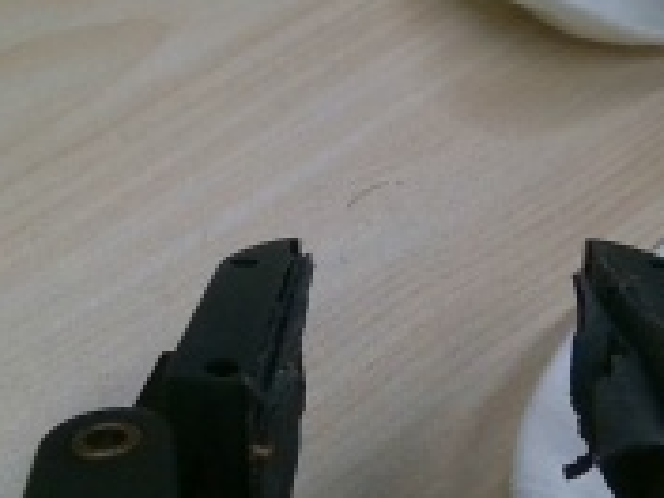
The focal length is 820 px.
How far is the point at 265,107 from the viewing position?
0.17 meters

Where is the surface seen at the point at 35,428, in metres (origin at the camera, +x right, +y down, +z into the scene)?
(-0.047, 0.028, 0.131)

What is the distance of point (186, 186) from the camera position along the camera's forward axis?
0.16 meters

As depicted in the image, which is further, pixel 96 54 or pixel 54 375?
pixel 96 54

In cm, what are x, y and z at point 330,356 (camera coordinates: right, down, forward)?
(0.0, 1.9, 14.1)

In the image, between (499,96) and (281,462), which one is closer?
(281,462)

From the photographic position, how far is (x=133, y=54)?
0.17 m

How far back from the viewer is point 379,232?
0.15 meters

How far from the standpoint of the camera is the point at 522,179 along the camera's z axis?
164 millimetres

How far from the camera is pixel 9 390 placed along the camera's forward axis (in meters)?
0.13

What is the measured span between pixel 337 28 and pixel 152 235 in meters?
0.07

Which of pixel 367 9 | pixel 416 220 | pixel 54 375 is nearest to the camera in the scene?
pixel 54 375

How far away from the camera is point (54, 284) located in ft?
0.47

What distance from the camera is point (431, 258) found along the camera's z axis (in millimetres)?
153

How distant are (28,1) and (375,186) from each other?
3.37 inches

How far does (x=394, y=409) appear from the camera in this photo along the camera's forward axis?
0.448ft

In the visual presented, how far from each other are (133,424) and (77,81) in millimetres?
114

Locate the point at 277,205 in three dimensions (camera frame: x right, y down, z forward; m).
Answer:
(-0.010, -0.008, 0.156)

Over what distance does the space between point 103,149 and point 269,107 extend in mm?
34

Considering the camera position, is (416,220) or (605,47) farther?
(605,47)

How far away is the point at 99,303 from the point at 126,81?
0.167ft

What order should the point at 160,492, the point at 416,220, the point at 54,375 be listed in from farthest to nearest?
the point at 416,220 → the point at 54,375 → the point at 160,492
